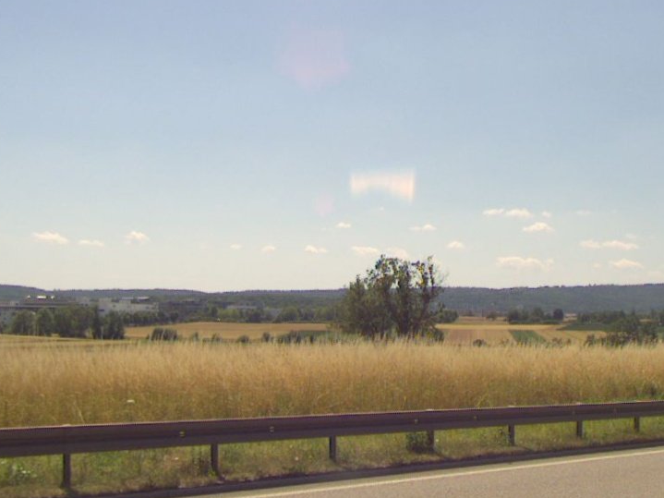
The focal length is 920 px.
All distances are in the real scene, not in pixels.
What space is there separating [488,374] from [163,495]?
10874 mm

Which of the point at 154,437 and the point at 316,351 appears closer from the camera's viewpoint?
the point at 154,437

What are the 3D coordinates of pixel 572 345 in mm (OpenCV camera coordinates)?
(6955, 2696, 26424)

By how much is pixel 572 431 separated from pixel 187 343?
727 centimetres

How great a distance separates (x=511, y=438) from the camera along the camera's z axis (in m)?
15.1

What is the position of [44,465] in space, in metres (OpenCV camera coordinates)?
(-3.34, 2.41, 10.44)

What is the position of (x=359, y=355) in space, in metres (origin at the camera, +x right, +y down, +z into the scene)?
(0.55, 2.00, 17.87)

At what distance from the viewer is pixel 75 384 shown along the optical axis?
13.5 m

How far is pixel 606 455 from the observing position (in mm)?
14476

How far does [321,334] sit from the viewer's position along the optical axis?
18.3 metres

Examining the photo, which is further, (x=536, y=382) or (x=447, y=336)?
(x=447, y=336)

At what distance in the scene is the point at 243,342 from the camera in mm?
17905

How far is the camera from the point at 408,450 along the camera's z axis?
526 inches

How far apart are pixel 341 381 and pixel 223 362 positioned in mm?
2350

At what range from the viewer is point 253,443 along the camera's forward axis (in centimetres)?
1320

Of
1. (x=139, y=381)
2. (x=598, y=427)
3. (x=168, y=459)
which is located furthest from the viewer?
(x=598, y=427)

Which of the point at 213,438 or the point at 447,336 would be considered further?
the point at 447,336

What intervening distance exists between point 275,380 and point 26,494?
721 cm

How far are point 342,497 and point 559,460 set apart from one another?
516cm

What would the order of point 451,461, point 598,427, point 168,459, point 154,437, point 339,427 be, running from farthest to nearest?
1. point 598,427
2. point 451,461
3. point 339,427
4. point 168,459
5. point 154,437

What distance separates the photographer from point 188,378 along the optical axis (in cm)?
1516

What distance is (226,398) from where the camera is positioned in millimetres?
15210

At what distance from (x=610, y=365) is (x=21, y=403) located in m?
15.5
